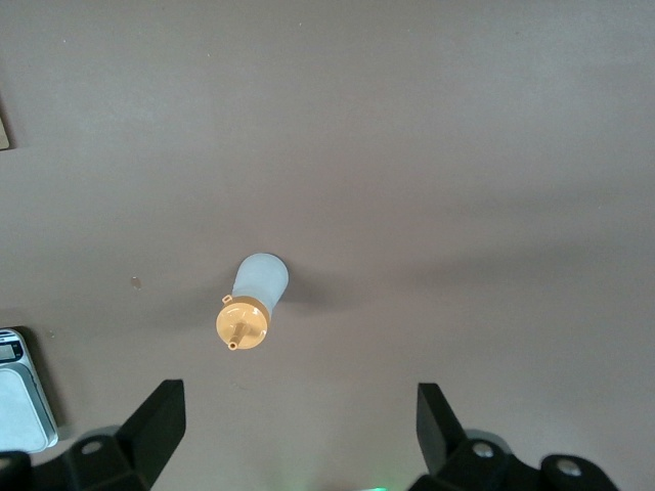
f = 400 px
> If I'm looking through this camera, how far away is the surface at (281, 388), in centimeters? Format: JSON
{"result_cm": 61.1}
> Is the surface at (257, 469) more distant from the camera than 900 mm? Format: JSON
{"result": false}
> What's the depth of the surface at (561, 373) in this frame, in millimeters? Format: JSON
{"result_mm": 604}
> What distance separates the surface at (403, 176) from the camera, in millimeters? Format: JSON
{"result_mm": 526}
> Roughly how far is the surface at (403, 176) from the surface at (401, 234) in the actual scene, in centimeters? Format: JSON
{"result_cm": 8.0}
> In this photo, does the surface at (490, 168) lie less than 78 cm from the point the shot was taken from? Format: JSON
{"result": true}
